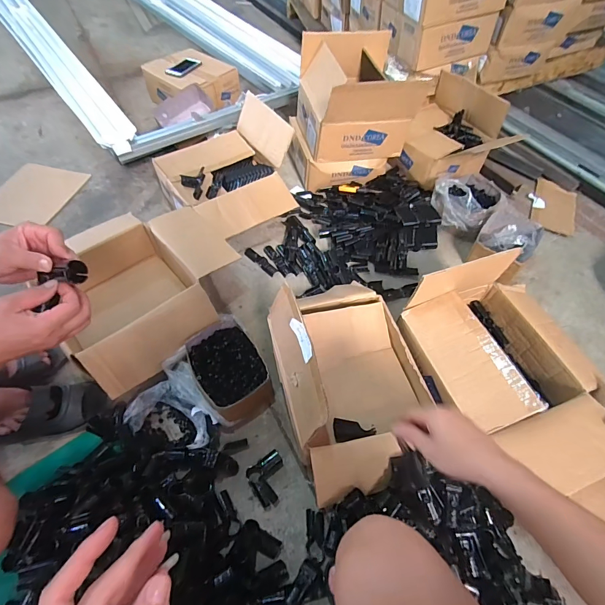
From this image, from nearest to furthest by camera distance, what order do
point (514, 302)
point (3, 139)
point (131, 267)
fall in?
point (514, 302) < point (131, 267) < point (3, 139)

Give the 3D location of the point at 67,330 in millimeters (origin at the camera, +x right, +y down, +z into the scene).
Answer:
(-324, 38, 495)

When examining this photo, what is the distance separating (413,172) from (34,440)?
4.391ft

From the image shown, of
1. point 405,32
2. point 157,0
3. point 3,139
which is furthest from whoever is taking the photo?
point 157,0

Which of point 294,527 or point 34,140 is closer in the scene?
point 294,527

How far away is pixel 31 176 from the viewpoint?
1295 mm

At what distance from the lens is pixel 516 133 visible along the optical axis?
1.34 metres

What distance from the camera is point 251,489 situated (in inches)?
29.16

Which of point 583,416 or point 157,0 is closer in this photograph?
point 583,416

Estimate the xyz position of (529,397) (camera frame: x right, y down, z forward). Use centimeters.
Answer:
(43.8, 18.3, 69.1)

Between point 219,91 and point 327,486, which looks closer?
point 327,486

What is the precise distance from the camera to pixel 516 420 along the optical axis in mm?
673

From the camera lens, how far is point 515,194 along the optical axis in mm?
1286

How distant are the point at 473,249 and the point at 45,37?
1.89m

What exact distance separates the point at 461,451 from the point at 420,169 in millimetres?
1059

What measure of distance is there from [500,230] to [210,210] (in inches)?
35.39

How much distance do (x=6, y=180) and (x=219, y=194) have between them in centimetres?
84.7

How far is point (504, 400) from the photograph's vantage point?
2.269 feet

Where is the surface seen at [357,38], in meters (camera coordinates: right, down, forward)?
(0.175, -0.842, 1.146)

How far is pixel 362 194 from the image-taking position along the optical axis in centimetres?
119.0

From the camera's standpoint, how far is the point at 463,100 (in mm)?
1289

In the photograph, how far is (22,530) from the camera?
0.63 meters

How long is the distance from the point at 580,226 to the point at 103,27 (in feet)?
8.46
